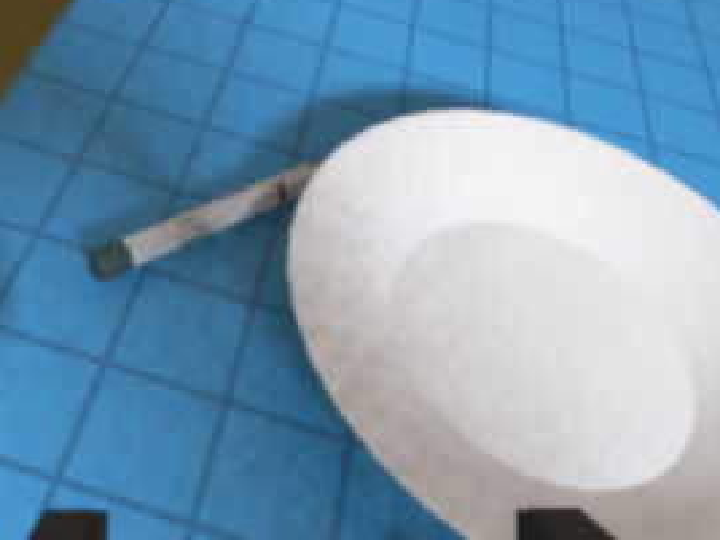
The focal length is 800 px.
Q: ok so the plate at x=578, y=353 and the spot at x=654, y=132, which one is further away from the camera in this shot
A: The spot at x=654, y=132.
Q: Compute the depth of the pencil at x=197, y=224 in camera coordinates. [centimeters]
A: 25.8 centimeters.
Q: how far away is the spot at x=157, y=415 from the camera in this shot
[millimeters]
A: 224 millimeters.
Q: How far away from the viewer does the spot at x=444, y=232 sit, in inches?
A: 11.8 inches.
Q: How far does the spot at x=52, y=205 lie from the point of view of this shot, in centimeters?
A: 25.7 centimeters.
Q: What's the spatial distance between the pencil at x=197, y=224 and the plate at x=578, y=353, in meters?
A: 0.132 meters.
